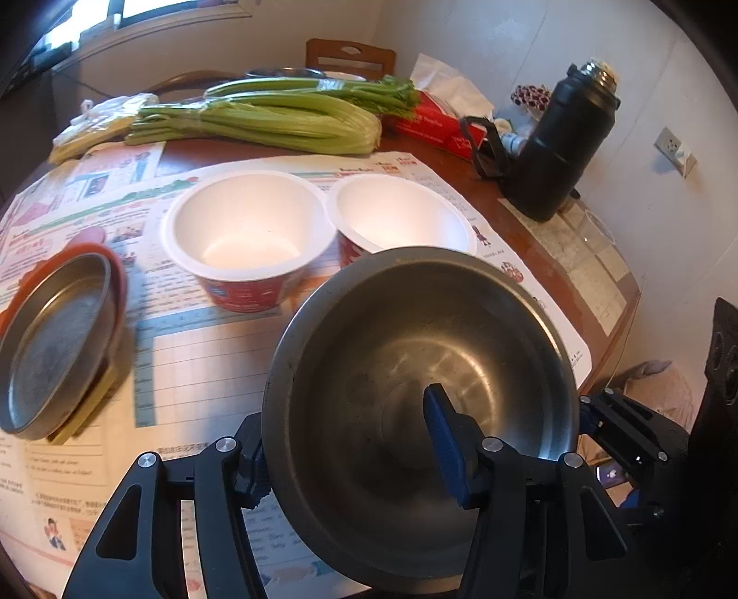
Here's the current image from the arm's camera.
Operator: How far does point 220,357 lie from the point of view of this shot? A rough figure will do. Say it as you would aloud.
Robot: fifteen centimetres
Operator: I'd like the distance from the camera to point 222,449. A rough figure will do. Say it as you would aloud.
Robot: seven centimetres
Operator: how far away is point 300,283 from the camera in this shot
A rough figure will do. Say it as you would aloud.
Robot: nineteen centimetres
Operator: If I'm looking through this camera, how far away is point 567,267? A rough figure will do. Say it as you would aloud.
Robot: thirty-two centimetres
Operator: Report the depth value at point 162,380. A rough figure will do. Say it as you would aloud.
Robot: thirteen centimetres
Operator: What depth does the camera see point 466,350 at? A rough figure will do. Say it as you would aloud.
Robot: fourteen centimetres
